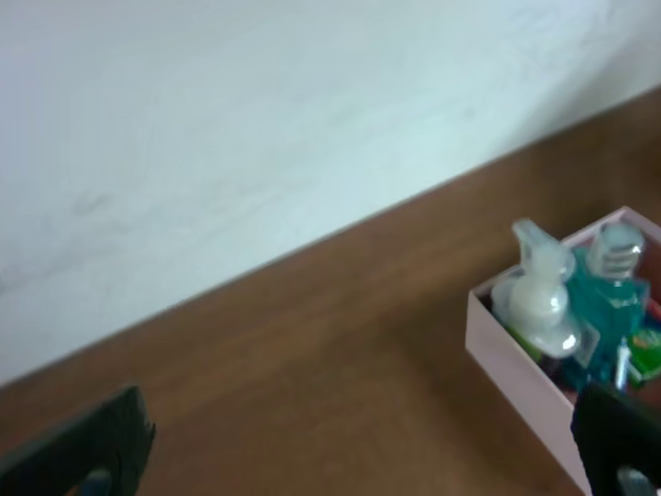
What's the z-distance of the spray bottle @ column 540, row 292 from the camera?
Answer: It's roughly 32.8 centimeters from the lens.
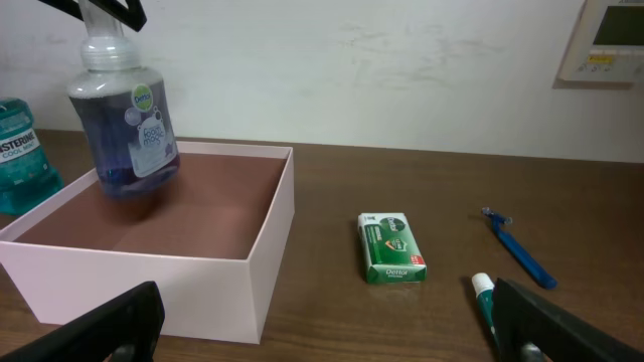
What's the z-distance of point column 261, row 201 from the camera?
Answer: It's roughly 42.3 centimeters from the lens.
